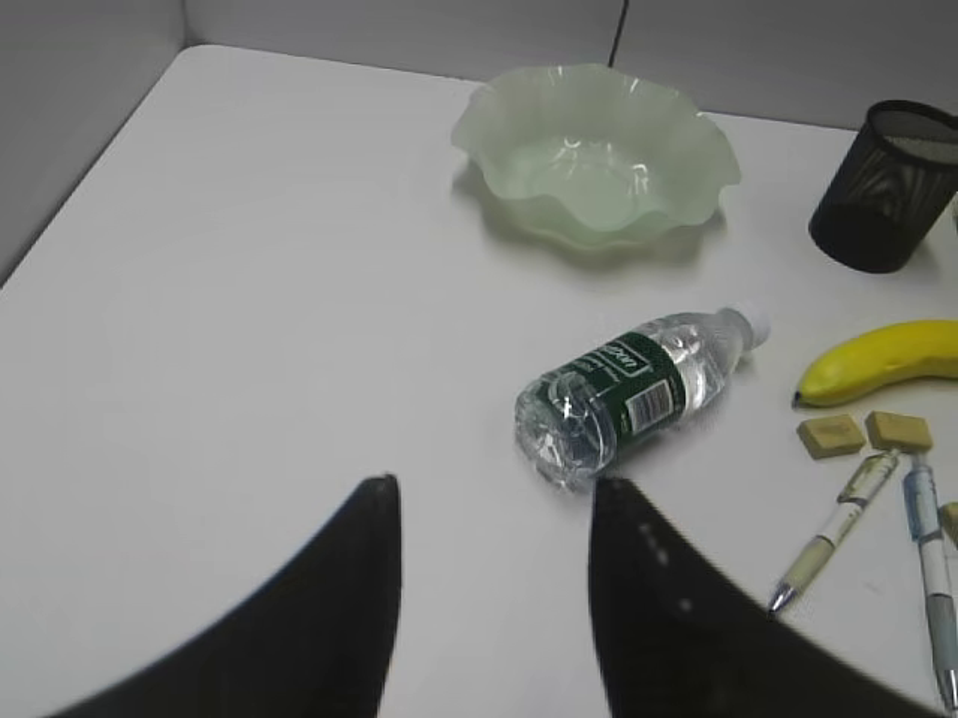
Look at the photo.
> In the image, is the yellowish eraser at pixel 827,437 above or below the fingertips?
The yellowish eraser at pixel 827,437 appears above the fingertips in the image.
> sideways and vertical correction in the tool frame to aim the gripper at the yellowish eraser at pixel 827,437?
The alignment correction needed for the yellowish eraser at pixel 827,437 in the gripper's frame is 20.0 cm right and 13.9 cm down.
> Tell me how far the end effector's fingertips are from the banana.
The gap from the gripper tips to the banana is around 43.0 cm.
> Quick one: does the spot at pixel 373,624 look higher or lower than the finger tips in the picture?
In the picture, the spot at pixel 373,624 appears lower than the finger tips.
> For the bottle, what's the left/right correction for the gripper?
To be in line with the bottle, the fingertips should slide 8.5 cm right.
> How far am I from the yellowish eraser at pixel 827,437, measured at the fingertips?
The distance separating the yellowish eraser at pixel 827,437 from the fingertips is 37.7 cm.
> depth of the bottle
The camera sees the bottle at a depth of 39.3 cm.
